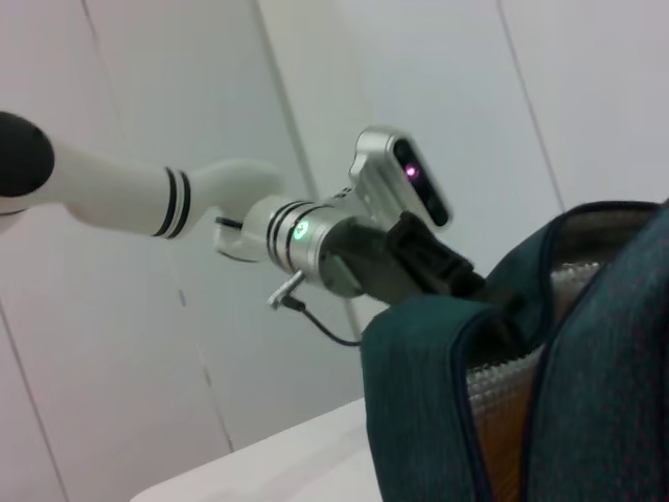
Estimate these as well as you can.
1. Is pixel [127, 322] more than 100 cm from where the picture was taken?
Yes
2. What's the z-distance of pixel [70, 400] from the camera in centimetres? Roughly is fine.
~132 cm
3. Camera-to-pixel [28, 320] range in centimetres? Roughly is fine.
~132 cm
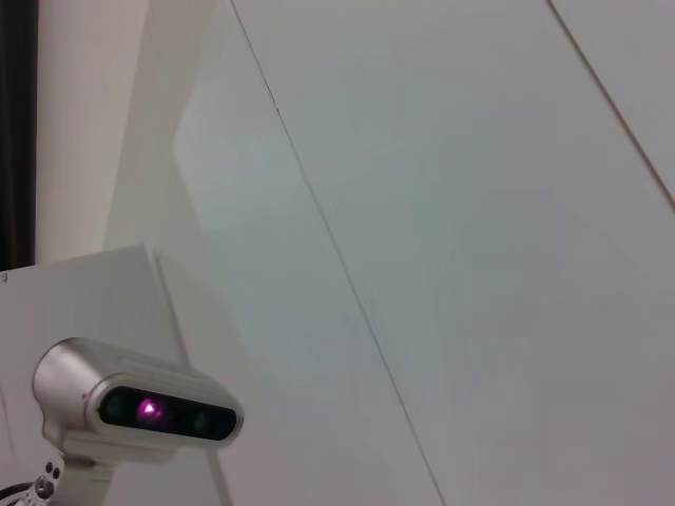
4. Is pixel [148, 154] more than 190 cm from where the picture was taken?
No
5. What's the z-distance of pixel [360, 54] from the camera in centimetres? Roughly is fine.
~63 cm
6. Camera-to-pixel [385, 56] range in centimetres? Roughly is fine.
~60 cm
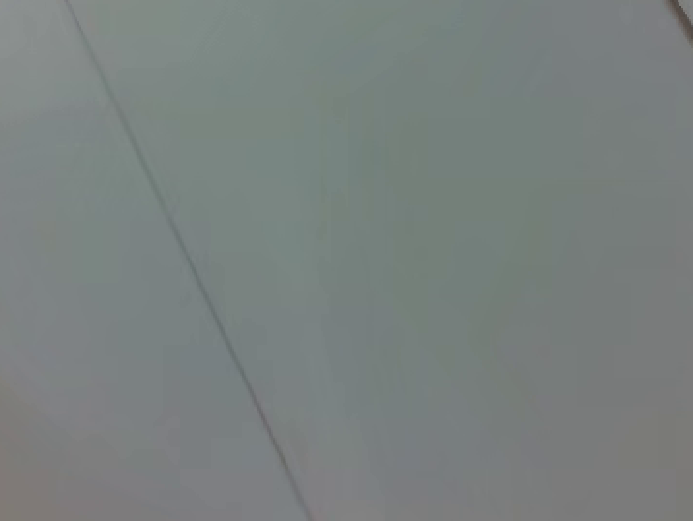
7. Is pixel [339, 95] more than 41 cm from where the picture was taken?
Yes
8. What's the z-distance of pixel [134, 208] from the camera in centimetres? Roughly is fine.
~74 cm
9. Camera-to-pixel [144, 171] range in centimetres? Roughly is fine.
~72 cm
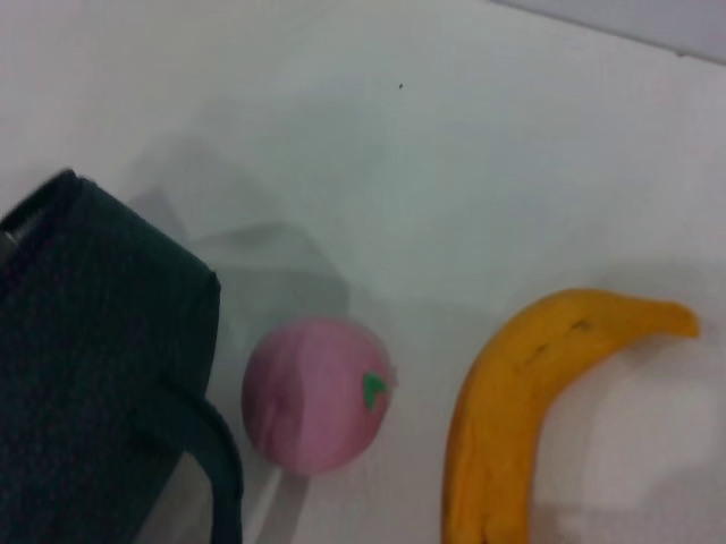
10. Is pixel [515, 231] more than 70 cm from where the picture was taken?
No
11. What's the z-distance of pixel [647, 94] from the camera in centimetres? Roughly is fine.
~34 cm
12. Camera-to-pixel [287, 324] range in centimetres? Roughly is fine.
~29 cm
